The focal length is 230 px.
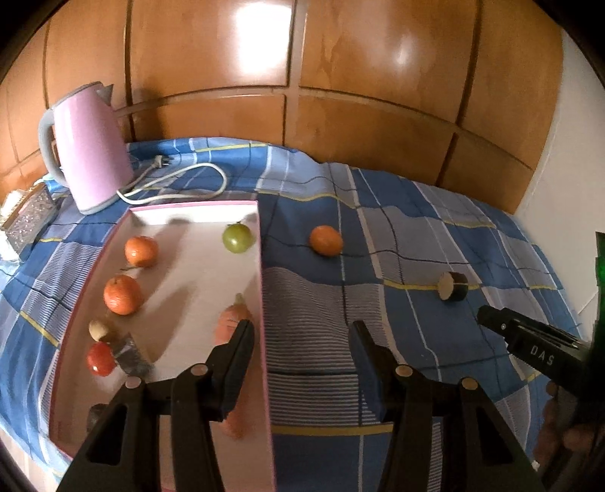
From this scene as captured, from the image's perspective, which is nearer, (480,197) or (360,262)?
(360,262)

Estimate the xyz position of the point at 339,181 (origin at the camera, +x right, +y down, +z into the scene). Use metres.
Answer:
(0.072, -0.150, 0.400)

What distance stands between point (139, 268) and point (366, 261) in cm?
26.8

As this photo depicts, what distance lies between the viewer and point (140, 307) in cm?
18.9

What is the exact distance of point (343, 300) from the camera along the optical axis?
230mm

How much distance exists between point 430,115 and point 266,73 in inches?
14.24

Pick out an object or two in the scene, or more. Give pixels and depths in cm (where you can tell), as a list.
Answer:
- pink kettle (89, 151)
- red tomato (99, 358)
- blue plaid cloth (416, 235): 32.1 cm
- carrot (231, 322)
- pink-rimmed white box (208, 271): 23.0 cm
- green fruit (237, 237): 23.8 cm

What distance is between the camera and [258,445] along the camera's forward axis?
0.124m

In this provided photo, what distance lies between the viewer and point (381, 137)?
432 mm

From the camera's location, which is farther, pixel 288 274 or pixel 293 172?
pixel 293 172

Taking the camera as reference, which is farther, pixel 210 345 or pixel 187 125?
pixel 187 125

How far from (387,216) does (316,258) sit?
5.91 inches

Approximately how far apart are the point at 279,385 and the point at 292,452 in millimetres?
55

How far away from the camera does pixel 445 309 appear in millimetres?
231

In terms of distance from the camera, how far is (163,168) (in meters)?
0.414

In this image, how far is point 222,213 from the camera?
28.4 centimetres

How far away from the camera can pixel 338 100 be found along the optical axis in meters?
0.381

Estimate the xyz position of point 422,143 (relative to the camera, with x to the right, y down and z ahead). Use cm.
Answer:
(28.1, -27.8, 43.0)
